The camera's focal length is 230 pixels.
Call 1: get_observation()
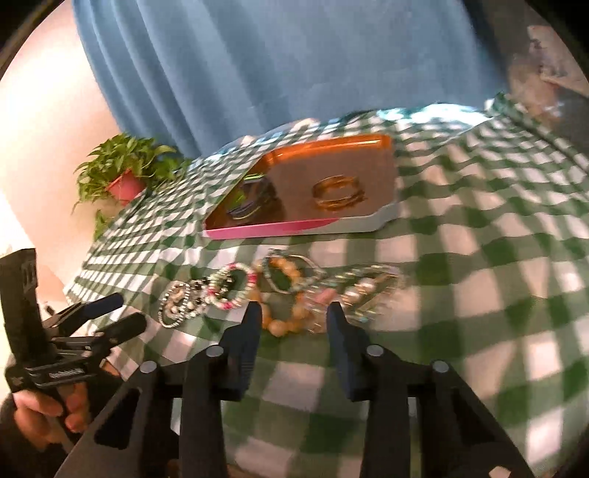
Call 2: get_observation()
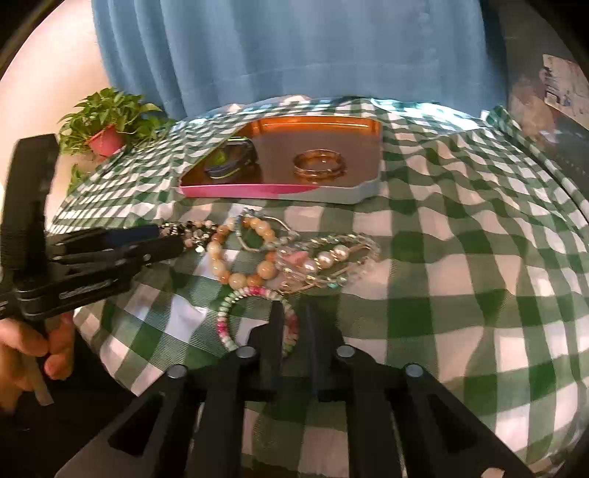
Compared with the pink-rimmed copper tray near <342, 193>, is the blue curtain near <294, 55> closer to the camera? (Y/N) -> N
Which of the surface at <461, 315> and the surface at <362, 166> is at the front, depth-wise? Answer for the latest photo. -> the surface at <461, 315>
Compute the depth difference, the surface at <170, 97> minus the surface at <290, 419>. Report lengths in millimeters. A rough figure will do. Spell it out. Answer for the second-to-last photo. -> four hundred forty-three millimetres
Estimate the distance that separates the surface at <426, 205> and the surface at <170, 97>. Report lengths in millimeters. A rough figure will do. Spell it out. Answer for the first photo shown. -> eight hundred millimetres
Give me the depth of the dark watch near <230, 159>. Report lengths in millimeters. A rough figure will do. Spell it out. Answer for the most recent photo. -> two hundred sixty-four millimetres
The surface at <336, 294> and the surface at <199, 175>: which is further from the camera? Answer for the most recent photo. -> the surface at <199, 175>
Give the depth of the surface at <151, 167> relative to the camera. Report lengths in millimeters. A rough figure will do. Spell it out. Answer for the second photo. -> three hundred ninety-six millimetres
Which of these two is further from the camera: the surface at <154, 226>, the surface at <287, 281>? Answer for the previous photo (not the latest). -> the surface at <154, 226>
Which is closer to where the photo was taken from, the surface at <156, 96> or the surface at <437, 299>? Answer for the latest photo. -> the surface at <437, 299>
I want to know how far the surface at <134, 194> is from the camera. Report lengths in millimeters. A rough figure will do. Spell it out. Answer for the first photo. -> six hundred forty-six millimetres
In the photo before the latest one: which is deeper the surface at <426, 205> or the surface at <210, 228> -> the surface at <210, 228>
